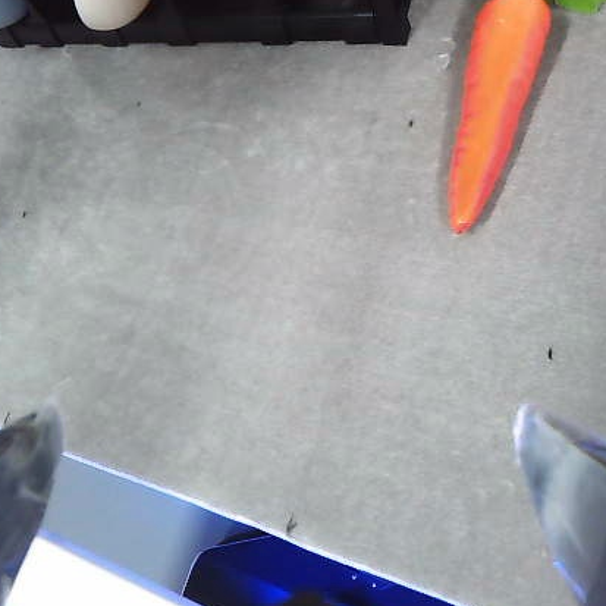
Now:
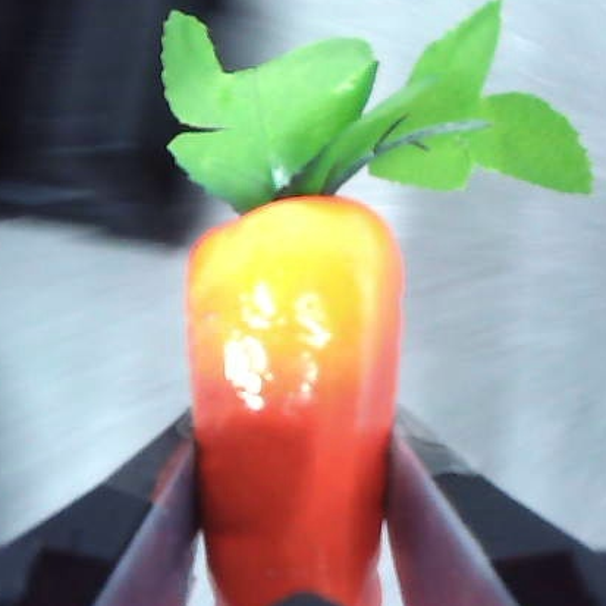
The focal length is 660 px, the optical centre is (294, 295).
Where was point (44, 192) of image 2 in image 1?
[322, 13]
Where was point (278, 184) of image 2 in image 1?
out of view
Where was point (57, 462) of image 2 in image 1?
[325, 158]
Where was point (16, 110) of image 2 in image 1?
out of view
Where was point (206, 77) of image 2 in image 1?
out of view
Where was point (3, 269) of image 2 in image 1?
[295, 67]
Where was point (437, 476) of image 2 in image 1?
on the gripper
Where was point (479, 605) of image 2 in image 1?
on the gripper
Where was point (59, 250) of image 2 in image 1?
[326, 53]
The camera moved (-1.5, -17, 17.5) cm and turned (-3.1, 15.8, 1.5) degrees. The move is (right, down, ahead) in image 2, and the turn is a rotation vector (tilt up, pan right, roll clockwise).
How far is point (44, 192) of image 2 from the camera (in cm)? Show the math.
In image 1: (322, 13)
Lens distortion: small
Corrected for the turn = (322, 13) rotated by (3.1, -15.8, -1.5) degrees = (127, -38)
Disparity in y = -38 − 192 = -230 px
Pixels from centre = -38 − 295 = -333 px
Depth = (focal length × move down − pixels from centre × move ahead) ÷ disparity = (660 × (-17) − (-333) × 17.5) ÷ (-230) = (-11220 − (-5827.5)) ÷ (-230) = -5392.5 ÷ (-230) = 23.4 cm
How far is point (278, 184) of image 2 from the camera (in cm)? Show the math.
In image 1: out of view, so can't triangulate
Depth ≈ 11.4 cm
